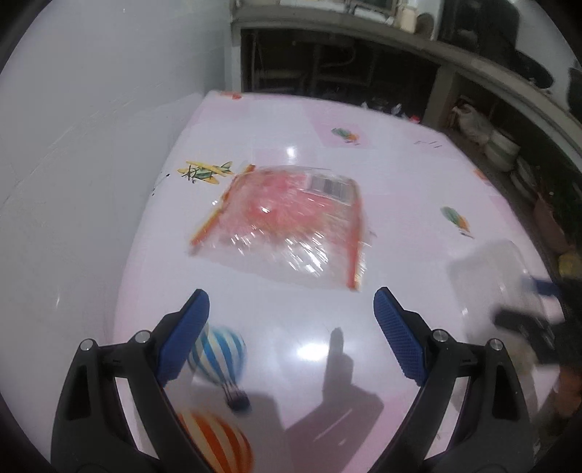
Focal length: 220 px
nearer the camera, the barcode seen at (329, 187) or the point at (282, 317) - The point at (282, 317).
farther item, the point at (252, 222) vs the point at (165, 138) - The point at (165, 138).
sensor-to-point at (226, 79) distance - 826 mm.
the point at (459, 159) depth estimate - 340 mm.
